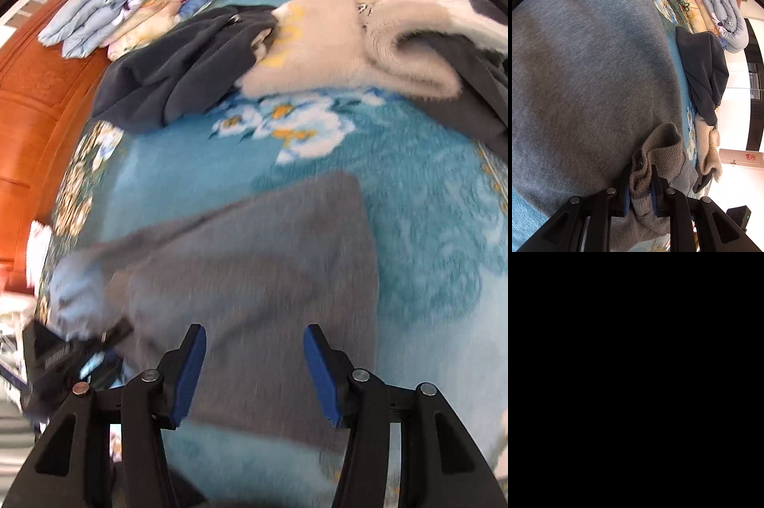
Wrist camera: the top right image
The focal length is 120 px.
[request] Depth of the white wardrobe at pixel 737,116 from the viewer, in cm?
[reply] 131.6
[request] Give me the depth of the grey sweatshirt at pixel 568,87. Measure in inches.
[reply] 2.8
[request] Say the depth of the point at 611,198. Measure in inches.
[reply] 2.8
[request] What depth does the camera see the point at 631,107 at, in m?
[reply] 0.122
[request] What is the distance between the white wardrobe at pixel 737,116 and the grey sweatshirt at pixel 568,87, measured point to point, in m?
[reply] 1.965
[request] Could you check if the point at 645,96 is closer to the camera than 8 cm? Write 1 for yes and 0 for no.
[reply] 0
